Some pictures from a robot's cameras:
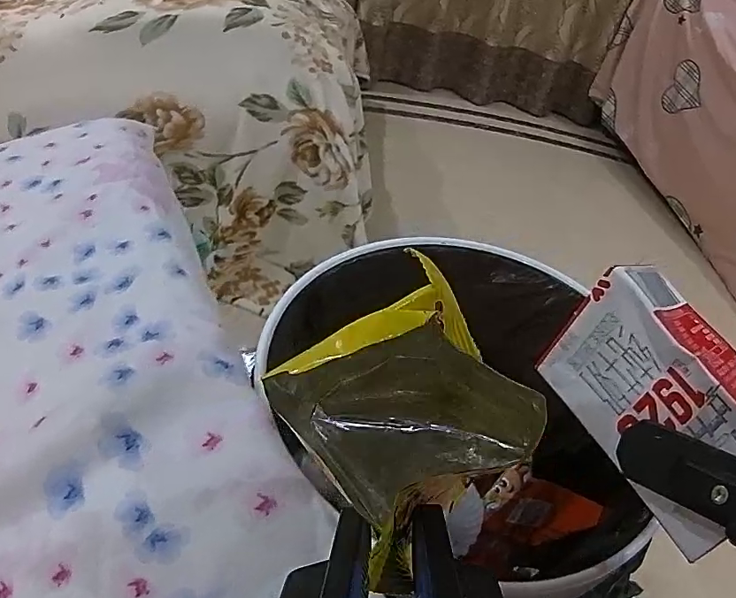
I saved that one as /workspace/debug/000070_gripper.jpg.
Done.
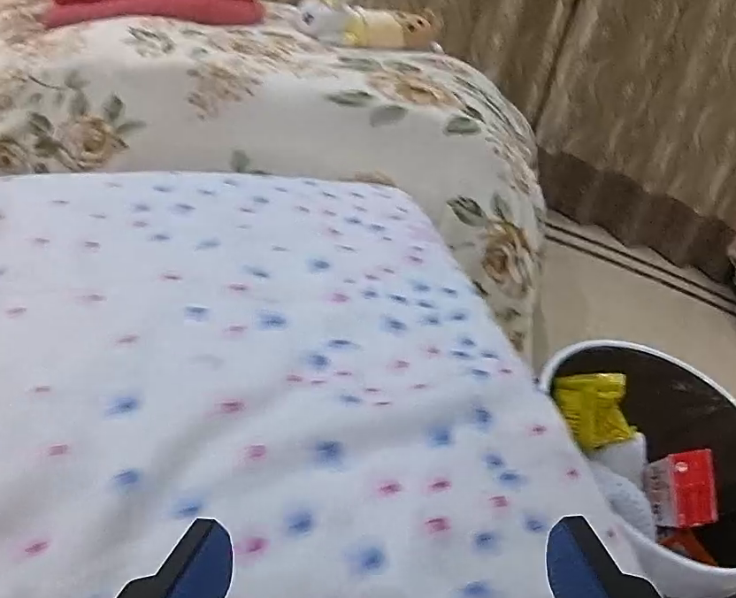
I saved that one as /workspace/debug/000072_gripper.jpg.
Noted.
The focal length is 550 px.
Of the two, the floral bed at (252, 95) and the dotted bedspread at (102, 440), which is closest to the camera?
dotted bedspread

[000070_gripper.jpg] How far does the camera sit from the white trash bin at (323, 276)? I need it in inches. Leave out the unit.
10.6

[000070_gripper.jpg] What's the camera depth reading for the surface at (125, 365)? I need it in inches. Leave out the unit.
7.0

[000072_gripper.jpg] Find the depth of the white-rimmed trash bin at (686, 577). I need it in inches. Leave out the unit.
8.3

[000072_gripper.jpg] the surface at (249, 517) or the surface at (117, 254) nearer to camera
surface at (249, 517)

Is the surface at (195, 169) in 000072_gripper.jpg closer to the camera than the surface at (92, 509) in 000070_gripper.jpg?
No

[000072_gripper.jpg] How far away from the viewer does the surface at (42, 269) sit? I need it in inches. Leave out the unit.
11.1

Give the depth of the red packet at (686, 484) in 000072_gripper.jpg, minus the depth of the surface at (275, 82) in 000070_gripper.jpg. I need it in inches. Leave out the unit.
-18.9

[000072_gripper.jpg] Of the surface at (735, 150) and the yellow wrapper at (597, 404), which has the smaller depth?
yellow wrapper at (597, 404)

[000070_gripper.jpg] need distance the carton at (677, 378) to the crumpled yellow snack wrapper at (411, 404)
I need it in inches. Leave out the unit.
3.4

